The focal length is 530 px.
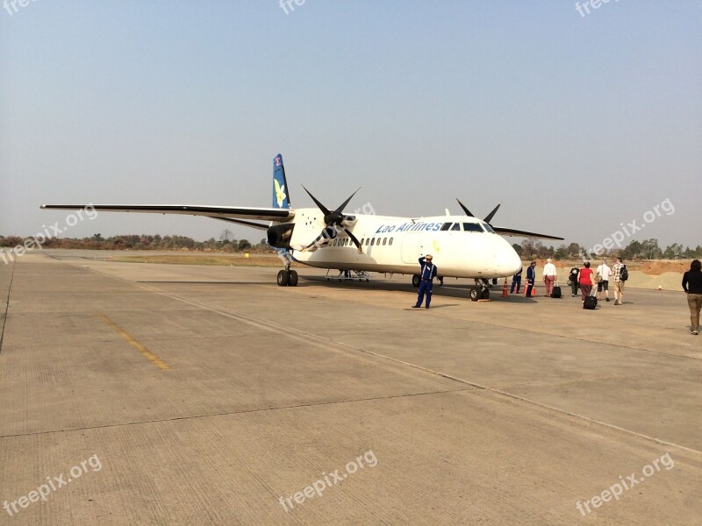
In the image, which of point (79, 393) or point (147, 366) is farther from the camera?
point (147, 366)

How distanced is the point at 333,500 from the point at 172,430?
184 centimetres

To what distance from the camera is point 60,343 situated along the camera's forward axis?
28.4 feet

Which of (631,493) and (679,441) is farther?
(679,441)

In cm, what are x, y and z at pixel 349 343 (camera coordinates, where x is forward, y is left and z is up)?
(913, 2, -138)

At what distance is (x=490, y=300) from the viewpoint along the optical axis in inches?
749

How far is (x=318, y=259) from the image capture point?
24.5 meters

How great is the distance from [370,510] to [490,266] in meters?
13.4

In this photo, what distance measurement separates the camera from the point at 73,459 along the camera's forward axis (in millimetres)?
3900

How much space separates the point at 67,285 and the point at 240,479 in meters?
20.3

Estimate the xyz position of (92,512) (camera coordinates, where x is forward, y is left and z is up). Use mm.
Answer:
(3193, 1549, -1496)

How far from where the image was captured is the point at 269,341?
30.0 ft

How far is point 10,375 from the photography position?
643 cm

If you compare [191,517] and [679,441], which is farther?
[679,441]

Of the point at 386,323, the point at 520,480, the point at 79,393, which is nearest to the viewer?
the point at 520,480

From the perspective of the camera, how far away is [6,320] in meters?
11.1

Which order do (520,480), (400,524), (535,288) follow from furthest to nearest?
1. (535,288)
2. (520,480)
3. (400,524)

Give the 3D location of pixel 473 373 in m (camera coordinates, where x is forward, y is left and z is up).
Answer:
(7.03, -1.62, -1.46)

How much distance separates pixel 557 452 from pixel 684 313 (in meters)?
14.8

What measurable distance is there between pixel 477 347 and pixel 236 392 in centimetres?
462

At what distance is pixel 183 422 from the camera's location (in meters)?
4.82

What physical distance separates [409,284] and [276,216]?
328 inches

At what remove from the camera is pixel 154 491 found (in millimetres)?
3461
